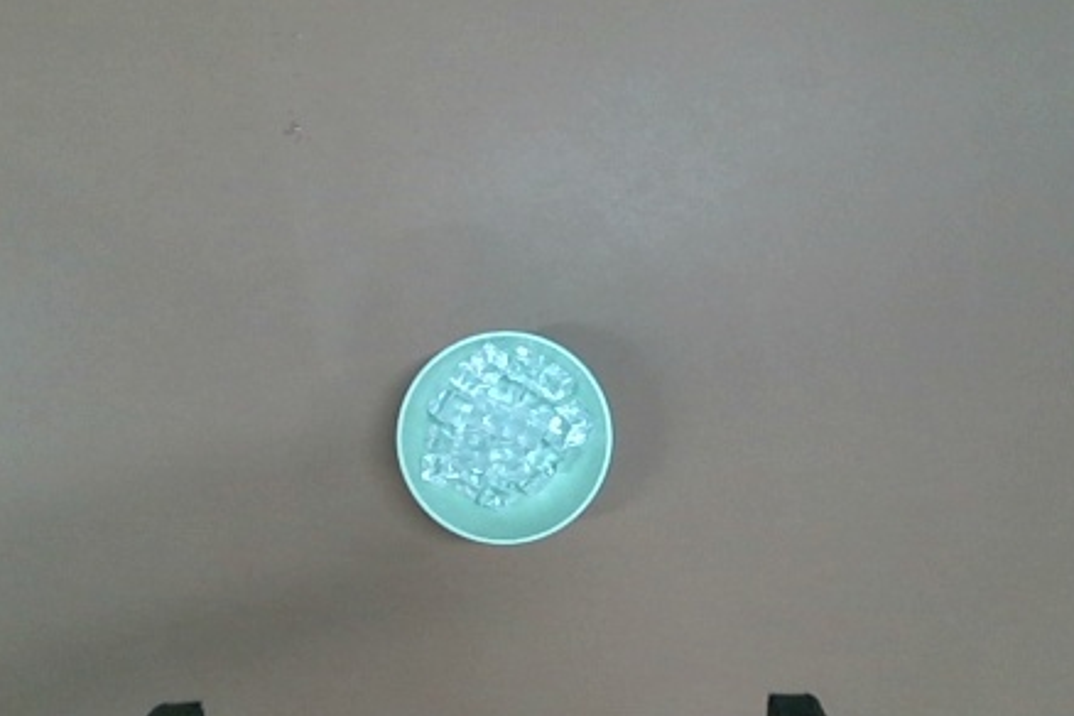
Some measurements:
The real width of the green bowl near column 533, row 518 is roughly 13.4 cm.
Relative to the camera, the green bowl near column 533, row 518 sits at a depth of 61.3 cm.
